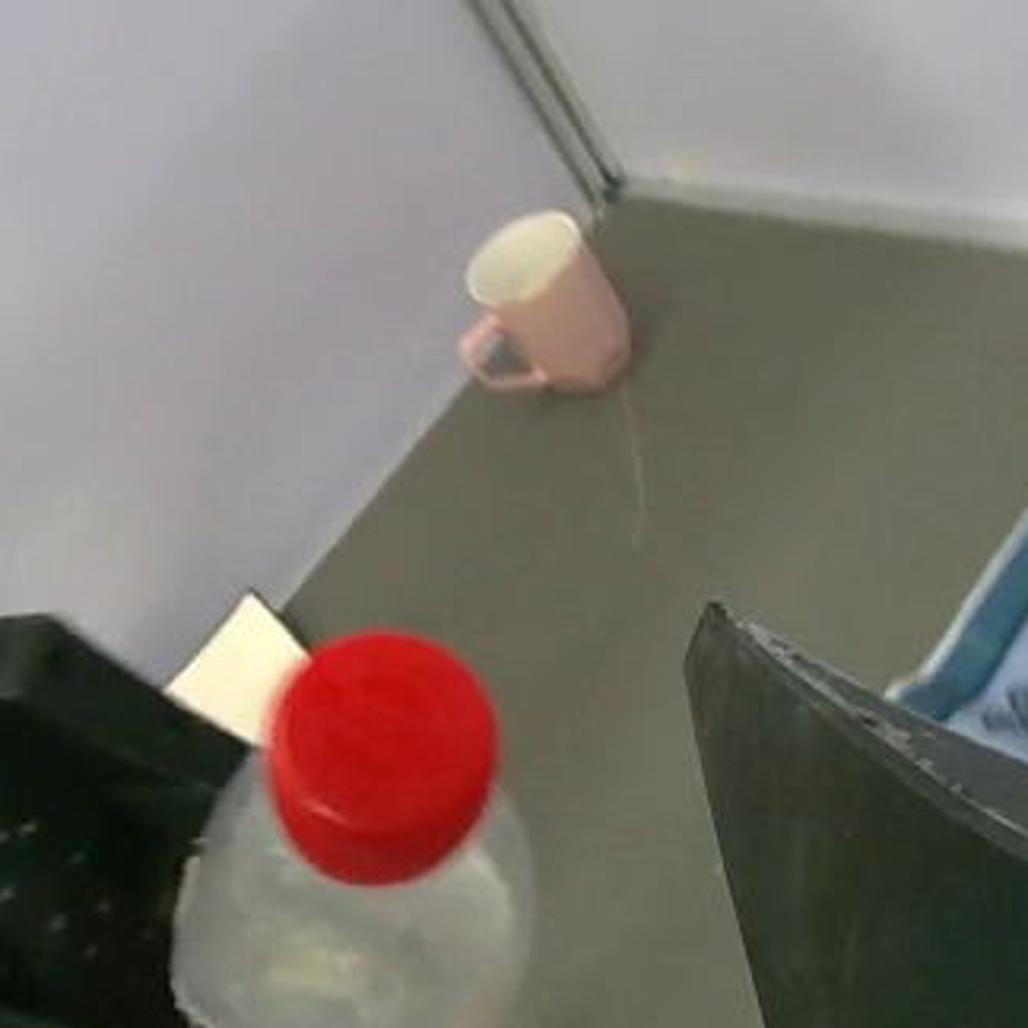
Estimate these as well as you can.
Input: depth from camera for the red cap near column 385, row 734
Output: Its depth is about 0.165 m.
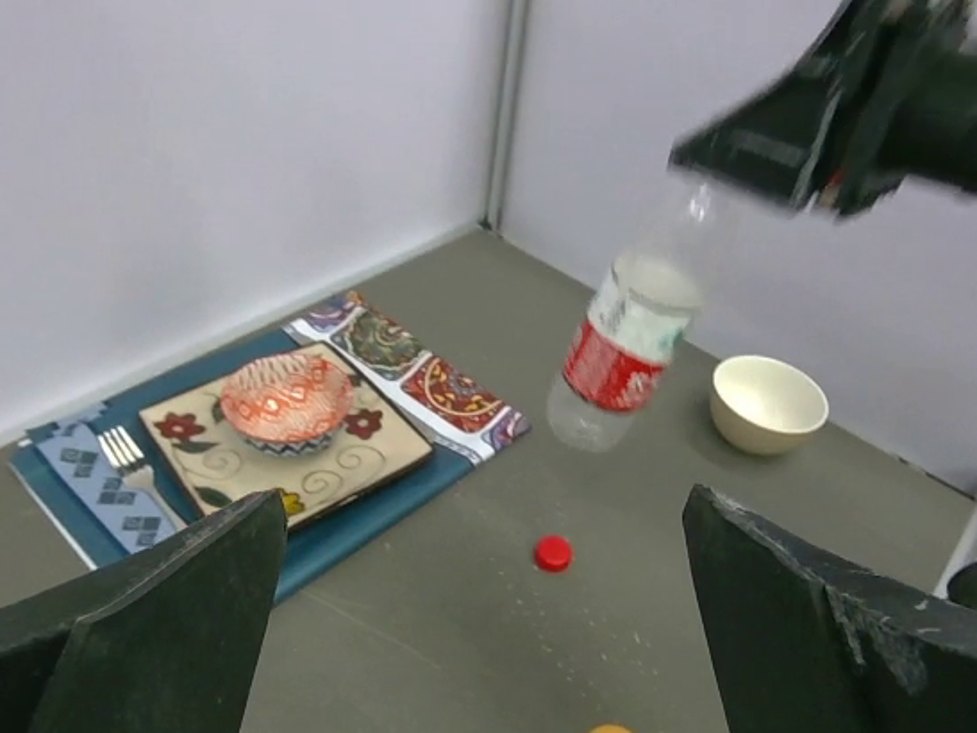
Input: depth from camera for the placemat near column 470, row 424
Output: Its depth is about 0.716 m.
